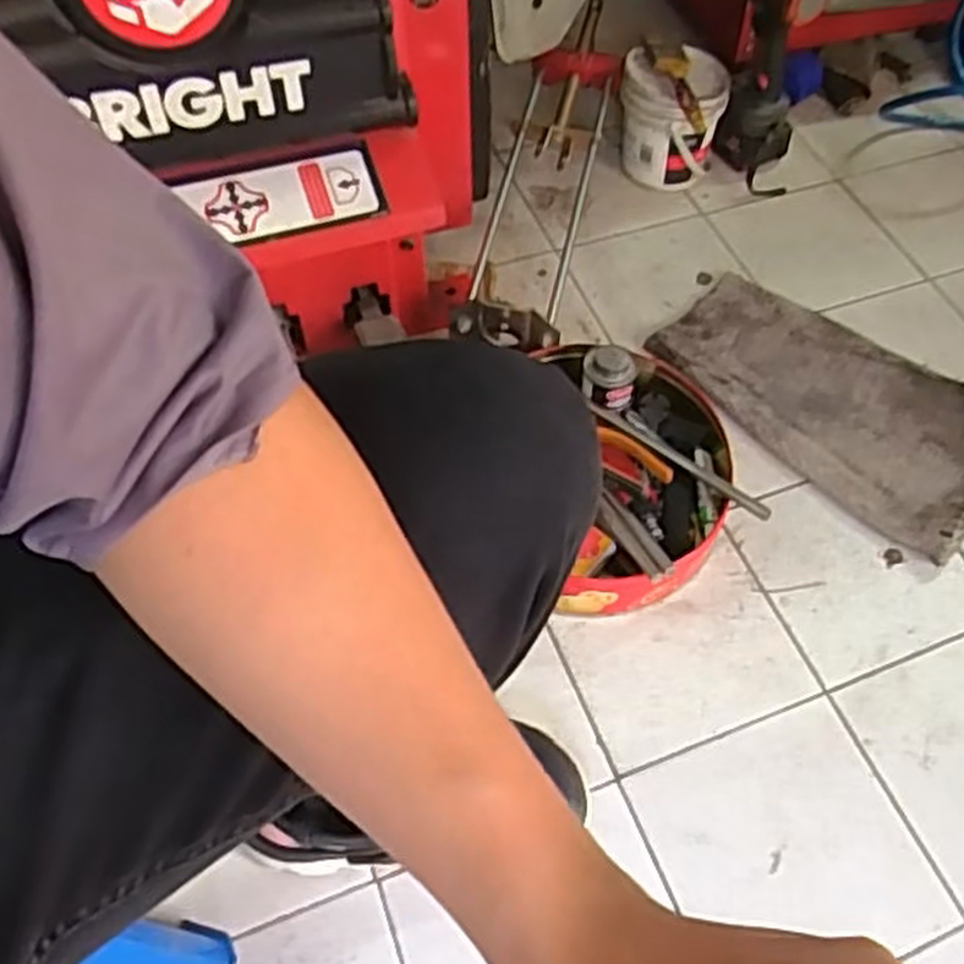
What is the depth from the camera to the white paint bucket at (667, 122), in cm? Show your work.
Edge pixels: (675, 46), (675, 191)
True size parallel to the image plane ≈ 17.5 cm
Apparent size = 191 - 46 = 145 px
Focal length ≈ 940 px
Depth = focal length × true size / apparent size = 940 × 17.5 / 145 = 113.4 cm
